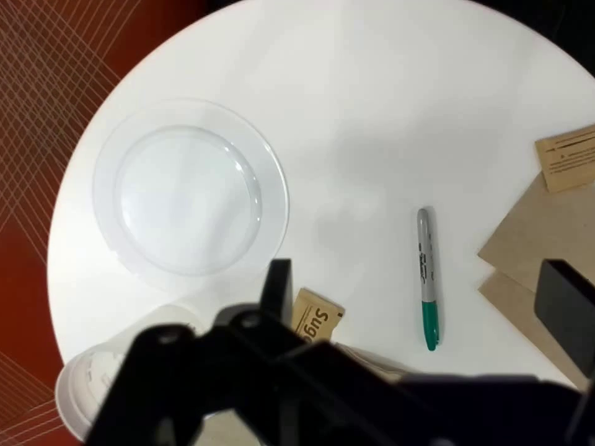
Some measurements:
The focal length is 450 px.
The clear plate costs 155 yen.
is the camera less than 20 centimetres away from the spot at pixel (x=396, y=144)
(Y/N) N.
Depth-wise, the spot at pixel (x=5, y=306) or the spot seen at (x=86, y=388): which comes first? The spot seen at (x=86, y=388).
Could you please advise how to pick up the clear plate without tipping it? Grip it gently by the rim and keep it level while lifting.
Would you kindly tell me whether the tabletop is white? Yes, the tabletop is white.
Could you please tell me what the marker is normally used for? Writing or drawing
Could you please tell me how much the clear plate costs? 155 yen
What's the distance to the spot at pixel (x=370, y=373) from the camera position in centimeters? 8.9 centimetres.
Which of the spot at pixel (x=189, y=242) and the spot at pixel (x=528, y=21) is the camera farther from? The spot at pixel (x=528, y=21).
